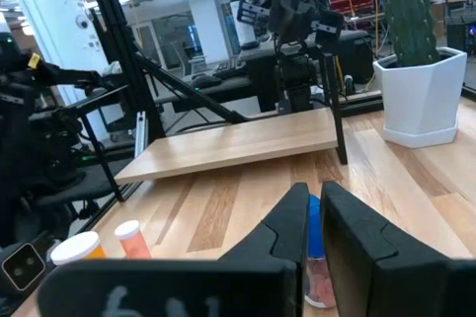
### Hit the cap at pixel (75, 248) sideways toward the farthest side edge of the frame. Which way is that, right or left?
Right

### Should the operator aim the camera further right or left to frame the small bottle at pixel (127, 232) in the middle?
Left

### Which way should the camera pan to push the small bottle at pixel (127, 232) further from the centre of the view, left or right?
Right

